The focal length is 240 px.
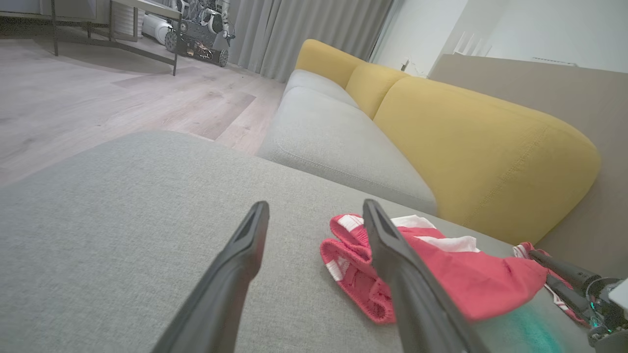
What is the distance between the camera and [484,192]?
0.660m

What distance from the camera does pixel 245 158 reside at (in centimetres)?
44.4

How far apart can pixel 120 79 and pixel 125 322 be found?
1.829 metres

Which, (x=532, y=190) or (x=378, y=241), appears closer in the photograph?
(x=378, y=241)

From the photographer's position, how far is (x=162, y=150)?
1.194 ft

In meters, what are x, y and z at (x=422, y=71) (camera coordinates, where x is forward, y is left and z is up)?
(1.817, -0.831, 0.891)

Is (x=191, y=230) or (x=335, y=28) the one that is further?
(x=335, y=28)

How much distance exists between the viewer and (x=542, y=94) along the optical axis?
881mm

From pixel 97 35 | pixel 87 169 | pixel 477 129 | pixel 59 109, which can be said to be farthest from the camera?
pixel 97 35

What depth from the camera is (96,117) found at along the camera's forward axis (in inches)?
39.56

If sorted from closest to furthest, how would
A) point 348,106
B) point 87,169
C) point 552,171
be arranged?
1. point 87,169
2. point 552,171
3. point 348,106

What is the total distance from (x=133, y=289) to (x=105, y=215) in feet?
0.309

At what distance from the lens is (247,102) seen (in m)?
2.004

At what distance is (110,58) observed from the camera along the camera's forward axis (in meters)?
1.671

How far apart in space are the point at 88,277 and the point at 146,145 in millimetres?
245

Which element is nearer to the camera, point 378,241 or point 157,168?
point 378,241

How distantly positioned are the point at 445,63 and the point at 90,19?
2.761 meters

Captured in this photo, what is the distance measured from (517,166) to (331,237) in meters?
0.595

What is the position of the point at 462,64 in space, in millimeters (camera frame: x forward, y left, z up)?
(1403, -891, 736)

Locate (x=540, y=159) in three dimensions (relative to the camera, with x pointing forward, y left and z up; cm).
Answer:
(58.4, -57.2, 7.1)

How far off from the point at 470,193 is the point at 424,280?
0.758 m

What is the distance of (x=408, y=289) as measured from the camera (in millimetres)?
66

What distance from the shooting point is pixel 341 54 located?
262.2cm
